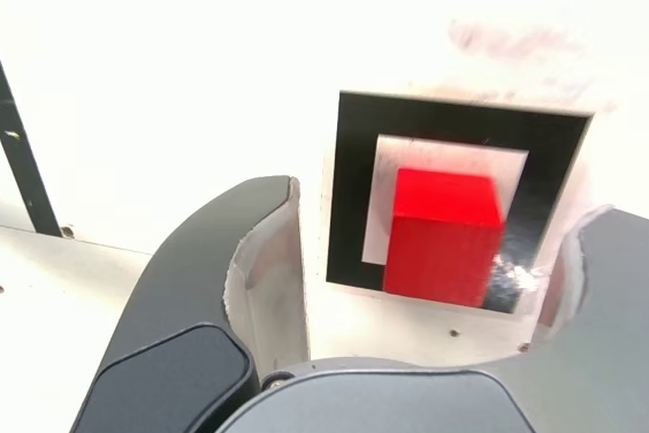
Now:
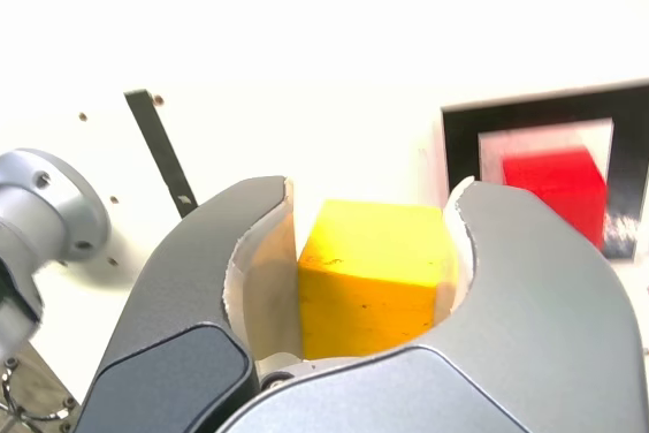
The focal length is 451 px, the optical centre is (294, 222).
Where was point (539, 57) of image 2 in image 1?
[464, 54]
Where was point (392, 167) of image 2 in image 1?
[272, 152]
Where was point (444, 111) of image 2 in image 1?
[344, 97]
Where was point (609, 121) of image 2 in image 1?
[523, 153]
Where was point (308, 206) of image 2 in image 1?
[167, 178]
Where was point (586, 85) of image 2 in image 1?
[508, 104]
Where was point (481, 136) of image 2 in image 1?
[381, 139]
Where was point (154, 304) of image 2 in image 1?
on the gripper
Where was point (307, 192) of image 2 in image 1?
[167, 161]
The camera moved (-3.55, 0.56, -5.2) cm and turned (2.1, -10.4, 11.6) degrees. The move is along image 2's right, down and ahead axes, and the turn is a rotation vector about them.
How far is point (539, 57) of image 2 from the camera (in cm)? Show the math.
In image 1: (464, 54)
Lens distortion: small
Without the rotation = (464, 54) rotated by (-2.1, 10.4, -11.6) degrees = (522, 18)
Disparity in y = 18 − 57 = -39 px
Pixels from centre = 18 − 222 = -204 px
Depth = (focal length × move down − pixels from centre × move ahead) ÷ disparity = (451 × 0.56 − (-204) × (-5.2)) ÷ (-39) = (252.56 − 1060.8) ÷ (-39) = -808.24 ÷ (-39) = 20.7 cm
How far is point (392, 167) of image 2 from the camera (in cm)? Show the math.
In image 1: (272, 152)
Lens distortion: small
Without the rotation = (272, 152) rotated by (-2.1, 10.4, -11.6) degrees = (342, 166)
Disparity in x = 342 − 392 = -50 px
Pixels from centre = 342 − 294 = 48 px
Depth = (focal length × move right − pixels from centre × move ahead) ÷ disparity = (451 × (-3.55) − 48 × (-5.2)) ÷ (-50) = (-1601.05 − (-249.6)) ÷ (-50) = -1351.45 ÷ (-50) = 27.0 cm
